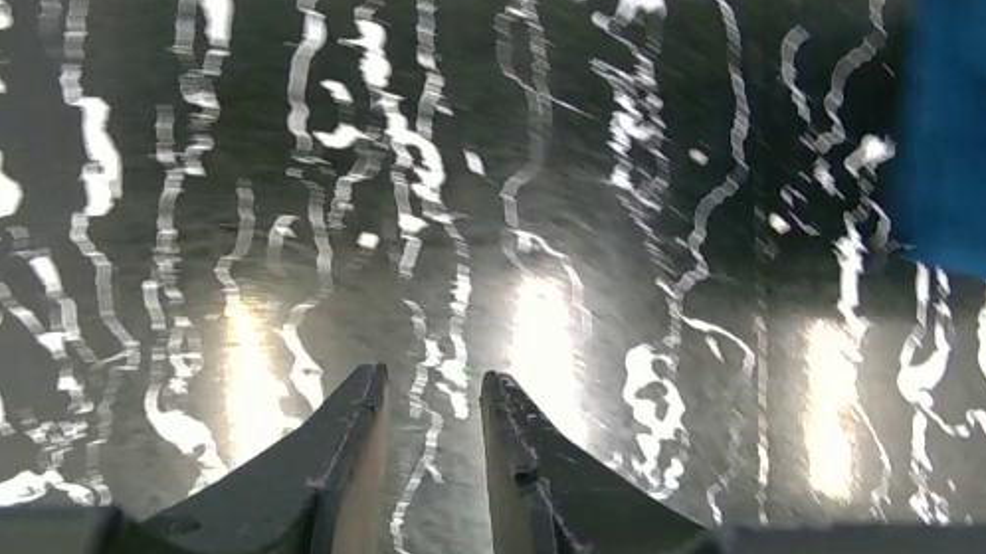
- How far is the blue cloth at (x=985, y=157) laterally from where the fingertips are?
Options: left by 25.3 cm | right by 25.3 cm
- right by 25.3 cm
- How much does the wrist need to advance for the fingertips to be even with the blue cloth at (x=985, y=157)?
Options: 19.9 cm | 9.3 cm | 4.4 cm
- 19.9 cm
